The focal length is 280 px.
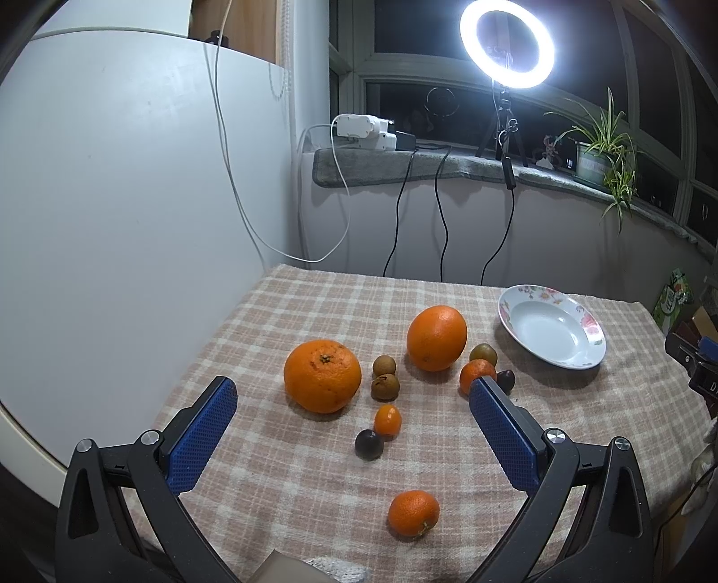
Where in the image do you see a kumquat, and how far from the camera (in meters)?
[388, 419], 0.220 meters

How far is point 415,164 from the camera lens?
500mm

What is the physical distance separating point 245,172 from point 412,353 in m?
0.353

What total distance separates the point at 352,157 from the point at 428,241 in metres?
0.248

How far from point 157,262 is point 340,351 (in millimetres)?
210

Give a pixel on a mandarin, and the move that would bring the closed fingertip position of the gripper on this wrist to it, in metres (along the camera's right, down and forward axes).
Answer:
(413, 513), offset (0.039, 0.108, 0.008)

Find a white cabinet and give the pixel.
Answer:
(111,202)

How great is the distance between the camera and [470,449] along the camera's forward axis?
8.08 inches

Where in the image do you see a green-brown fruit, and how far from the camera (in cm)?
[484, 353], 27.4 cm

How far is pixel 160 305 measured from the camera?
24.0cm

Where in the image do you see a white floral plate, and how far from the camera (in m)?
(579, 313), 0.318 m

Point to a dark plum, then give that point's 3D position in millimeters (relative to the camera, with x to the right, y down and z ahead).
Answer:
[369, 444], at (12, 120, 203)

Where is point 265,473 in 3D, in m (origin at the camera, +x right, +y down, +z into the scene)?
(-0.075, 0.147, 0.189)

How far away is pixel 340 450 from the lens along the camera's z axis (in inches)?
8.40

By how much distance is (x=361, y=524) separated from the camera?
0.509ft

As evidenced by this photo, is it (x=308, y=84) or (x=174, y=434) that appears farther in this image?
(x=308, y=84)

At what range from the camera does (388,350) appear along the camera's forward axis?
0.322 metres

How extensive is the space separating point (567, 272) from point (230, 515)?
2.633ft

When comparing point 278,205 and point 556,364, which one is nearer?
point 556,364

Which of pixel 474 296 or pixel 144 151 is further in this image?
pixel 474 296

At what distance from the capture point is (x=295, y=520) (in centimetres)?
15.6

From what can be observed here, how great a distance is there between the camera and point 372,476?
0.192 m

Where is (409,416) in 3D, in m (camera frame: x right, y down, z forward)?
(0.053, 0.112, 0.241)
